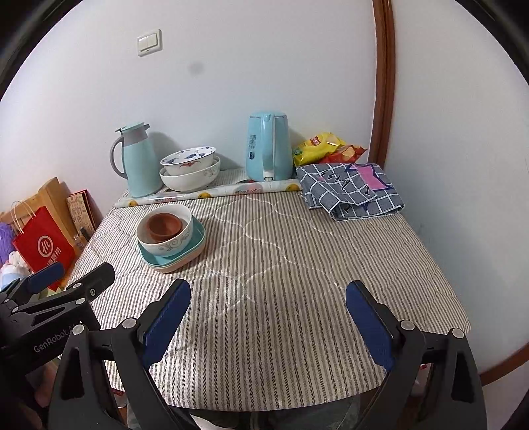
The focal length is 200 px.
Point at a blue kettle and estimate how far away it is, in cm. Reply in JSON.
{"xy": [268, 151], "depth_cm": 48.4}
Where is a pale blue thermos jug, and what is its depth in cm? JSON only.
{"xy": [142, 167], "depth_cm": 53.6}
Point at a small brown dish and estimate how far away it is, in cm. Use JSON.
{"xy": [164, 226], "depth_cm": 38.1}
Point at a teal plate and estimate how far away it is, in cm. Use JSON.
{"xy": [157, 262], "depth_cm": 33.5}
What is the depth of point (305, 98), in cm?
58.7
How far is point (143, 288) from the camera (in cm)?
32.4
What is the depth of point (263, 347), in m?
0.253
